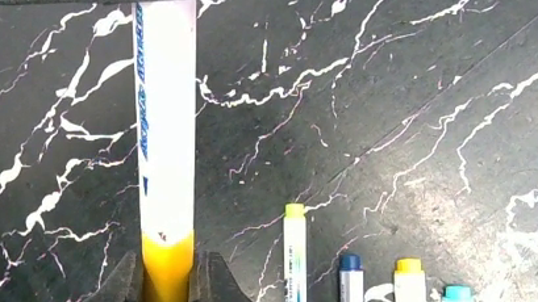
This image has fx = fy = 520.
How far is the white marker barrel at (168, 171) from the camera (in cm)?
11.1
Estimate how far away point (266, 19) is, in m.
0.27
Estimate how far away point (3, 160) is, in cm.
31.9
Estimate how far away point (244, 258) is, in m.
0.27
